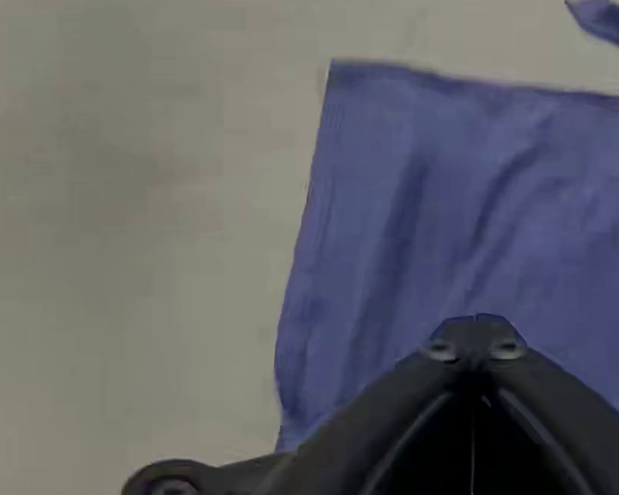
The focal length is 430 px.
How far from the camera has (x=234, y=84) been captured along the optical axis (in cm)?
35.4

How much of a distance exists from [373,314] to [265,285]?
0.226 ft

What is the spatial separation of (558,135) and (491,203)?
0.094m

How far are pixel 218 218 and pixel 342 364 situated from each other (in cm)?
12.7

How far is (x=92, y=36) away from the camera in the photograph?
41.0 cm

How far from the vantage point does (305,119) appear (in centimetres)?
32.9

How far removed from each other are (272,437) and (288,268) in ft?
0.338

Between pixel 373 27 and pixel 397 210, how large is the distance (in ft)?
0.657

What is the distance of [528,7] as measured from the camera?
0.370 meters

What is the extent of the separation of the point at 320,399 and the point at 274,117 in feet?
0.682

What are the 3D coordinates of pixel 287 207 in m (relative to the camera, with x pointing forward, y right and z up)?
(0.299, -0.015, 0.027)

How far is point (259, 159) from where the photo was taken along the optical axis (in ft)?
1.045

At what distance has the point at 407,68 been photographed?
0.341 m

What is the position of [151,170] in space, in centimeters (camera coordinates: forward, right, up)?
(32.5, -12.3, 5.1)

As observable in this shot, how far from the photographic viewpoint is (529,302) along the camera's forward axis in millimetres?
249

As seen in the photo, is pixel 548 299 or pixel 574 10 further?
pixel 574 10

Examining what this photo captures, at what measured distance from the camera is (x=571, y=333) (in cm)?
23.6

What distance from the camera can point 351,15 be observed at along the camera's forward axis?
382 mm

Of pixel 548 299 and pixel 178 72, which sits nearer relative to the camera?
pixel 548 299

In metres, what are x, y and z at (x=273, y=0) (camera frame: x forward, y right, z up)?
(0.403, -0.052, 0.247)
